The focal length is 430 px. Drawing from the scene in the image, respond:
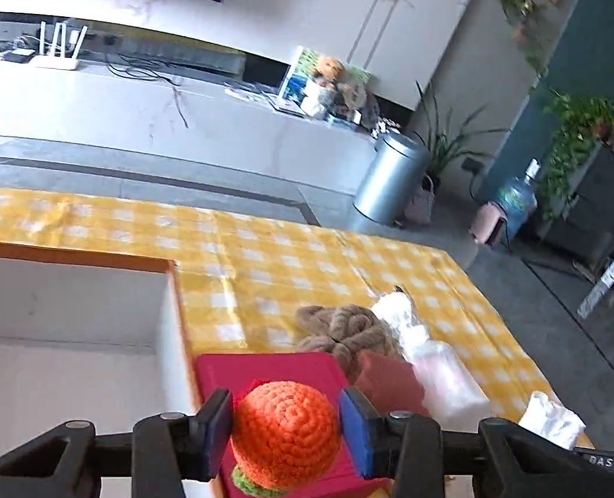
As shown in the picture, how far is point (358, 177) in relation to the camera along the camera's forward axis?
2.120 metres

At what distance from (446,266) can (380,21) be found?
1.545 meters

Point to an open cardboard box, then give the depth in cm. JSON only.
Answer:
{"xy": [47, 390], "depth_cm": 31.5}

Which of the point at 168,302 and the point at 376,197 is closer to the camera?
the point at 168,302

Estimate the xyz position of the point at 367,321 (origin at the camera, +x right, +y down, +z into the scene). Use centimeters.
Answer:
(7.2, 8.5, 50.4)

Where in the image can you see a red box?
[277,371]

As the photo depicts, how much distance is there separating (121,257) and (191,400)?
14.7 cm

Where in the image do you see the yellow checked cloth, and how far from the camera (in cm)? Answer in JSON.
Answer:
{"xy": [289, 267], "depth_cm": 63.4}

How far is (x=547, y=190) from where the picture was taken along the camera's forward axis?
2.735 metres

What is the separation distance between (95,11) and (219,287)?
1.628 meters

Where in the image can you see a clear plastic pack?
[440, 377]

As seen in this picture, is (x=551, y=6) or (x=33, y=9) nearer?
(x=33, y=9)

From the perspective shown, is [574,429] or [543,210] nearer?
[574,429]

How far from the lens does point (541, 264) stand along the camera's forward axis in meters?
2.692

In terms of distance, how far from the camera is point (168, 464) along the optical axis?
7.3 cm

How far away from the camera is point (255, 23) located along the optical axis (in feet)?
5.748

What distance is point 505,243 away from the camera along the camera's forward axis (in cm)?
262.9

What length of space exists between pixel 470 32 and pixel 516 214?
1203 mm

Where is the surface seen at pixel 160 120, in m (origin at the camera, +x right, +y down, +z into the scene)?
(-0.585, -0.531, 1.634)

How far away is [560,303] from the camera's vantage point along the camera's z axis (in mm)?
2245

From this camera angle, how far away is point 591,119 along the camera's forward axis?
239.8 centimetres

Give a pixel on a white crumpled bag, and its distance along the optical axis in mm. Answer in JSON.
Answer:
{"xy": [550, 418], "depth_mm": 316}

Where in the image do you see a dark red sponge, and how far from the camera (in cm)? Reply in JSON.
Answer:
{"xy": [385, 380], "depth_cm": 41.5}
